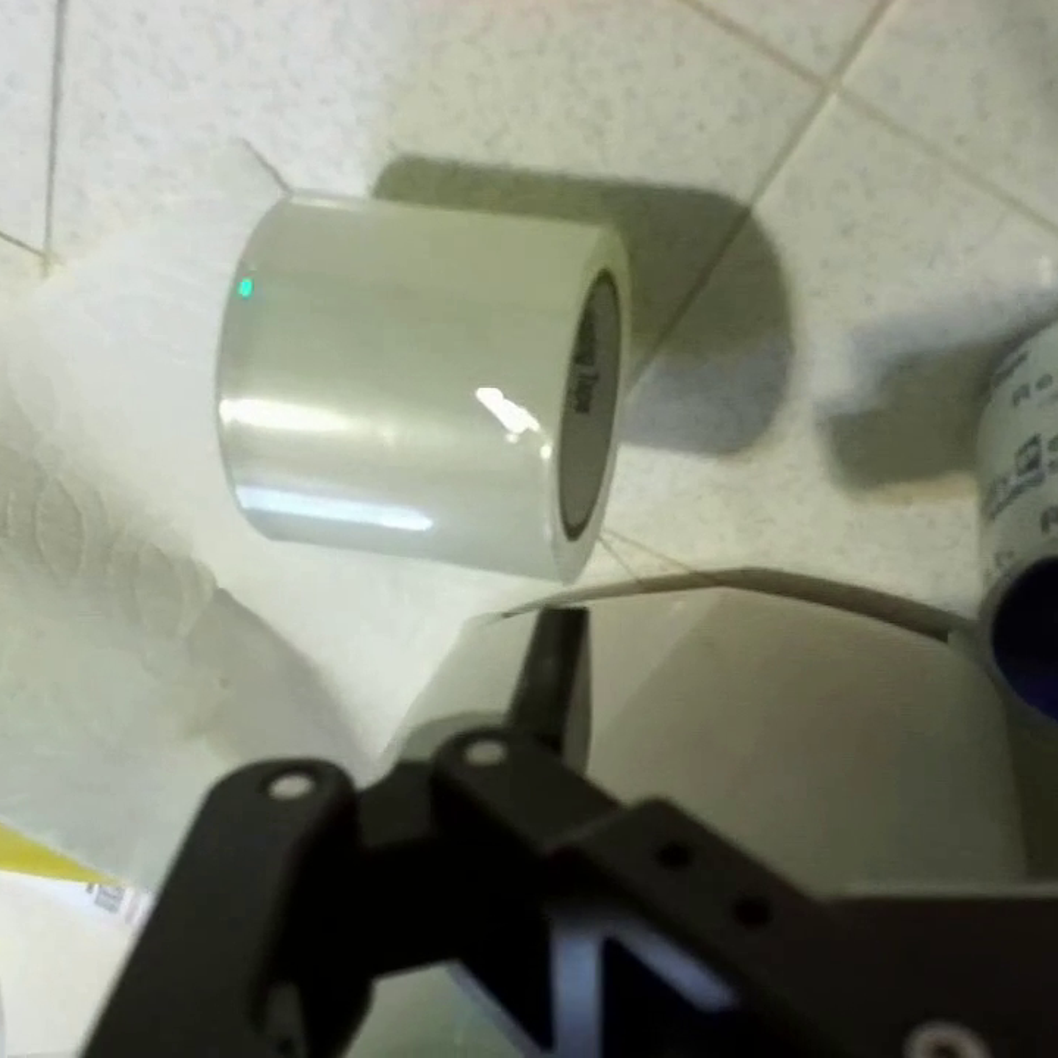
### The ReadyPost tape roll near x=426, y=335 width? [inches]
2.6 in

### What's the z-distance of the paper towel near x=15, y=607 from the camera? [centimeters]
24.9 cm

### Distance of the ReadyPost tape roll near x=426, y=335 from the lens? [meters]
0.151 m

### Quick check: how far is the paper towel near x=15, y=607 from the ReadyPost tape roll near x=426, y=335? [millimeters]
159 mm

